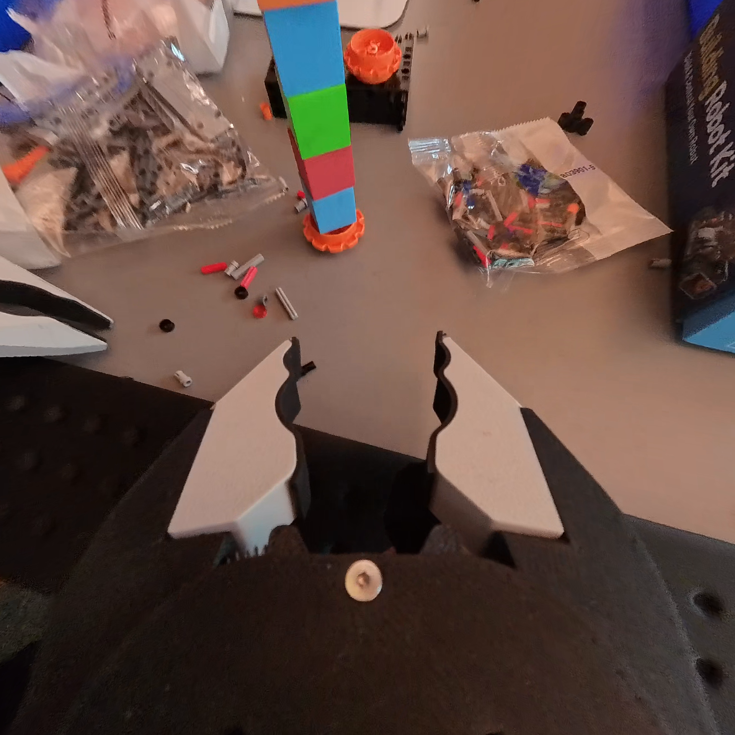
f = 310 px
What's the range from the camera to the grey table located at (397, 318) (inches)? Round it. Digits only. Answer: 8
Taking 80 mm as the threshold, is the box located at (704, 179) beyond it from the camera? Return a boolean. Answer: True
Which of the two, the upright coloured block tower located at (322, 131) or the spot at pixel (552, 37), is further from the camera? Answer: spot at pixel (552, 37)
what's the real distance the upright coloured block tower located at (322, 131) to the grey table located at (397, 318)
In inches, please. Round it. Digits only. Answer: 4
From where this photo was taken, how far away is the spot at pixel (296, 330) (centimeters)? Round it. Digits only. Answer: 19
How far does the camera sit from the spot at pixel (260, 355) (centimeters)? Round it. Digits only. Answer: 19
